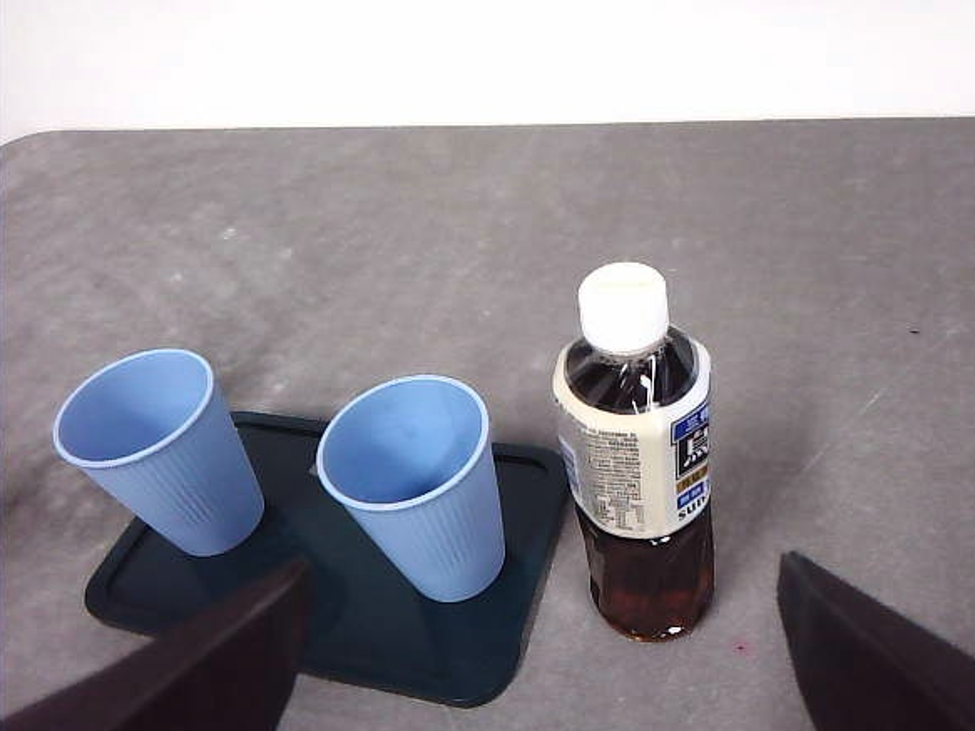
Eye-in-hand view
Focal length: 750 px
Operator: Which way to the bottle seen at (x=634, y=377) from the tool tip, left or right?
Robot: Right
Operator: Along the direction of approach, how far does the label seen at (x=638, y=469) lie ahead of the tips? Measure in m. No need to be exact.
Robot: 0.15 meters
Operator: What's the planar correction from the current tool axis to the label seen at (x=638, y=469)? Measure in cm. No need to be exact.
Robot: Right by 3 centimeters, down by 5 centimeters
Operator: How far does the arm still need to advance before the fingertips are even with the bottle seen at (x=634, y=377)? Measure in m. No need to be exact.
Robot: 0.15 meters
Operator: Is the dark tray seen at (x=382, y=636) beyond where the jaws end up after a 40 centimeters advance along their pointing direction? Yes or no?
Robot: No
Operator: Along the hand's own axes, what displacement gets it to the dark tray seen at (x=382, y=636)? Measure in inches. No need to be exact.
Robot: Left by 3 inches, down by 8 inches, forward by 9 inches
